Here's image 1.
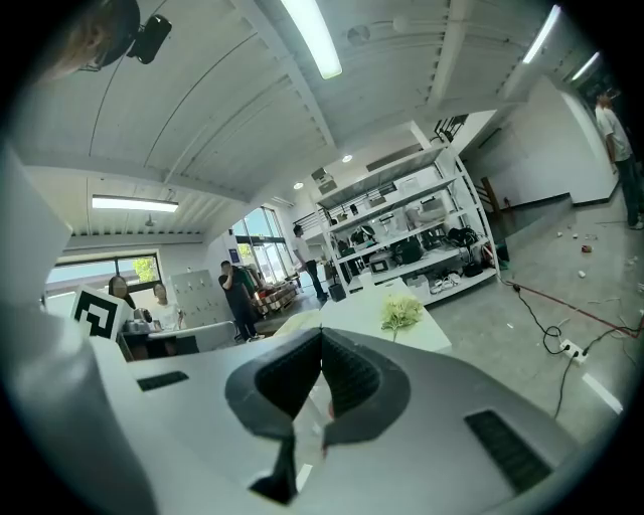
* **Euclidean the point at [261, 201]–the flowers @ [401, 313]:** 2.92 metres.
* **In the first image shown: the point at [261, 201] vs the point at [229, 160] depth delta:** 0.99 metres.
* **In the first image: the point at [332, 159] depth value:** 2.25 metres.
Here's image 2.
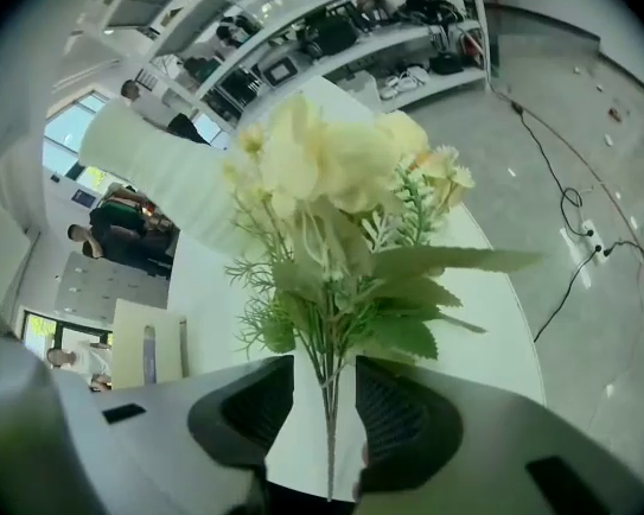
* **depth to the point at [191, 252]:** 0.40 metres.
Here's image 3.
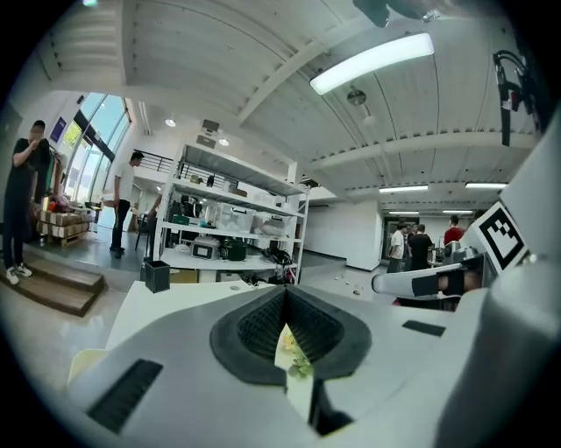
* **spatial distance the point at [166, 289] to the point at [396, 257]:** 3.82 metres.
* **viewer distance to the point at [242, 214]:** 1.43 metres.
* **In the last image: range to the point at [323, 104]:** 1.39 metres.
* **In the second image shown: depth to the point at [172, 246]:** 2.35 metres.
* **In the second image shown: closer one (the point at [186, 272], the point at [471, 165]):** The point at [186, 272].
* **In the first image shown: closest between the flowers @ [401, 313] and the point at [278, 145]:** The flowers @ [401, 313].
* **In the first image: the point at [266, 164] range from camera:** 2.16 metres.
